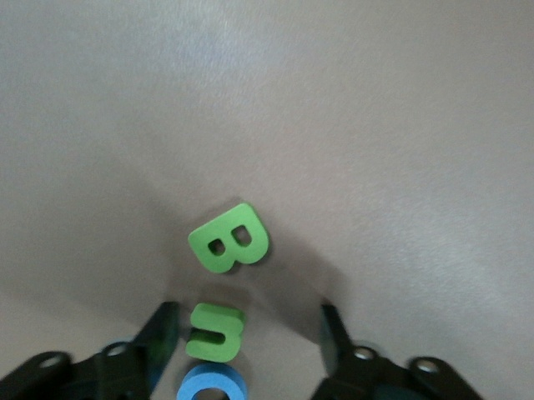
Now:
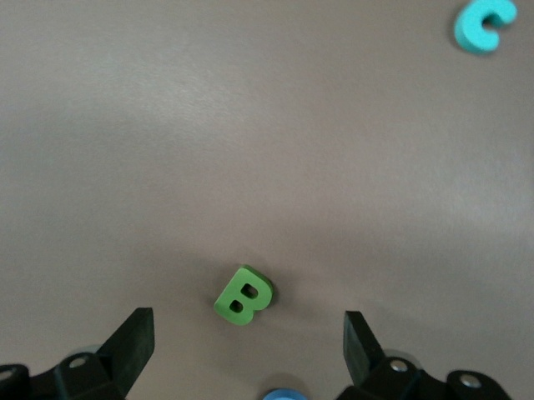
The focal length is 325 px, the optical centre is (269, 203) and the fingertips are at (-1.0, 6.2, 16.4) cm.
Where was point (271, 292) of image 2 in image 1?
[267, 247]
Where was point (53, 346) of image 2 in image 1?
out of view
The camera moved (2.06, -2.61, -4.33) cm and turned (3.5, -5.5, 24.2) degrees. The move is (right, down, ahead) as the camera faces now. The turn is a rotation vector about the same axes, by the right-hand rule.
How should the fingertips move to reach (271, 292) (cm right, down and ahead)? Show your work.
Match in image 1: (267, 247)
Lens distortion: small
Corrected for the turn = (267, 247) rotated by (-3.5, 5.5, -24.2) degrees = (320, 258)
Parallax in x = 320 − 271 = 49 px
Pixels from centre = 320 − 269 = 51 px
Depth = (focal length × move right − pixels from centre × move ahead) / parallax = (325 × 2.06 − 51 × (-4.33)) / 49 = (669.5 − (-220.83)) / 49 = 890.33 / 49 = 18.2 cm
Right of the camera = (x − centre x) × depth / focal length = (271 − 269) × 18.2 / 325 = 0.1 cm
Down from the camera = (y − centre y) × depth / focal length = (292 − 203) × 18.2 / 325 = 5.0 cm
Offset = (right, down, depth) − fingertips = (0.1, 5.0, 18.2) − (-1.0, 6.2, 16.4) = (1.1, -1.2, 1.8) cm
Would the fingertips close on that exact spot? no
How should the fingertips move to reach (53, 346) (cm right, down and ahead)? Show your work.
Match in image 1: out of view, so can't triangulate
Estimated depth ≈ 20.1 cm
Right of the camera ≈ -13.5 cm
Down from the camera ≈ 9.0 cm
Offset = (right, down, depth) − fingertips = (-13.5, 9.0, 20.1) − (-1.0, 6.2, 16.4) = (-12.5, 2.8, 3.7) cm
Would the fingertips close on that exact spot? no
